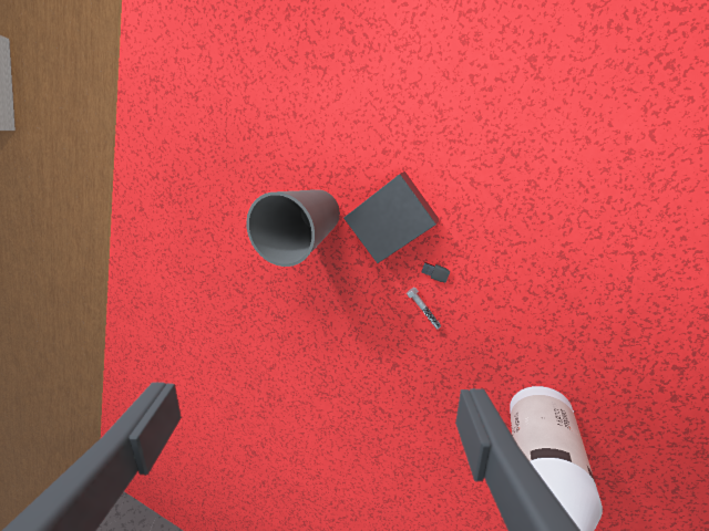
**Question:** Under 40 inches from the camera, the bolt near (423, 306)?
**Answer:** yes

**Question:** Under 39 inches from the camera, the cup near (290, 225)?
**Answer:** yes

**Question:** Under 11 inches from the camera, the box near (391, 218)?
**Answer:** no

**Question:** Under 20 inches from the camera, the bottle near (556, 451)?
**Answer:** yes

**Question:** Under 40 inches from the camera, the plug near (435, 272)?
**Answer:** yes

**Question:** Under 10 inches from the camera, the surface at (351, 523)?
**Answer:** no

